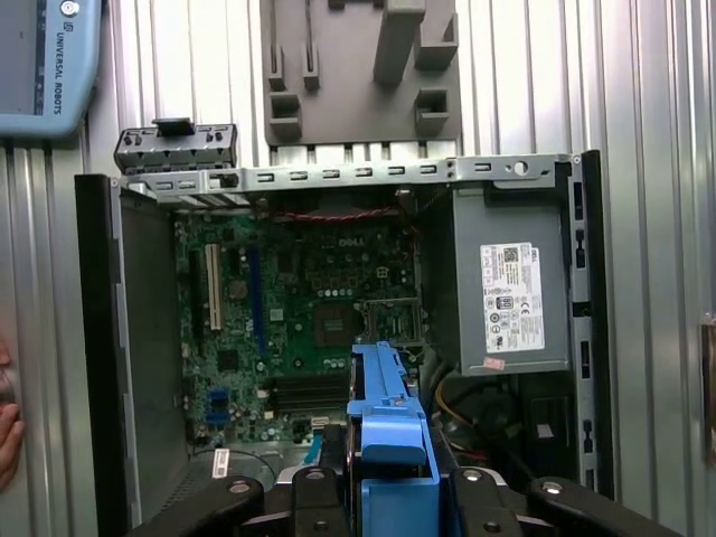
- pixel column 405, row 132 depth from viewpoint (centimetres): 47
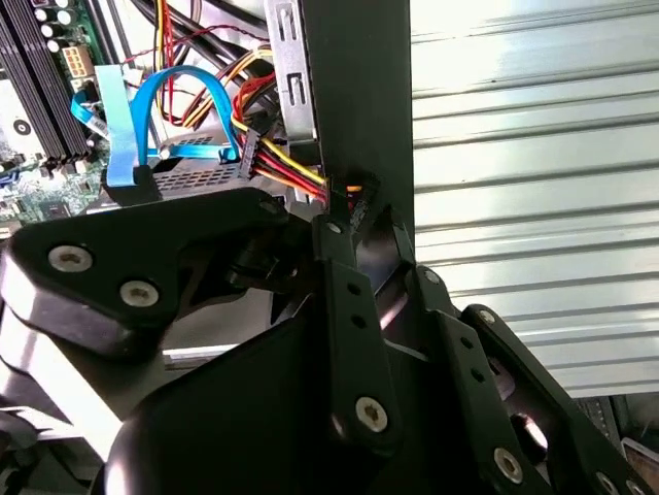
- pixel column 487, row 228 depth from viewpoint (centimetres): 37
